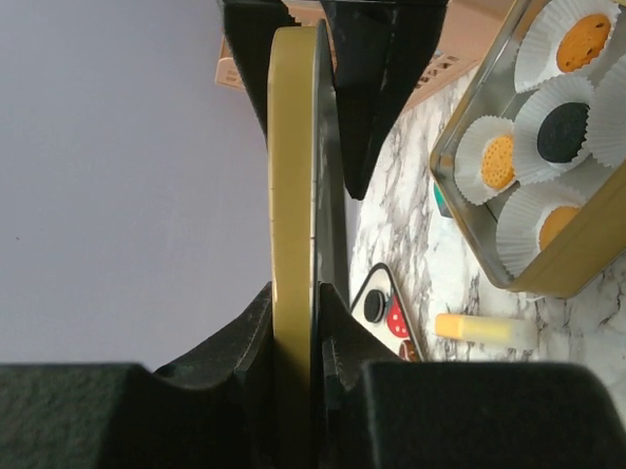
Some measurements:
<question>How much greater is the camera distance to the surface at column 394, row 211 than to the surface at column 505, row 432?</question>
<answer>roughly 56 centimeters</answer>
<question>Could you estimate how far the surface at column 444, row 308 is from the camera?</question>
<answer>roughly 44 centimeters</answer>
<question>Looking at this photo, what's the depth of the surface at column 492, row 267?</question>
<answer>roughly 32 centimeters</answer>
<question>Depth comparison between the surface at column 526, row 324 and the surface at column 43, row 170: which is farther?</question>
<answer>the surface at column 43, row 170</answer>
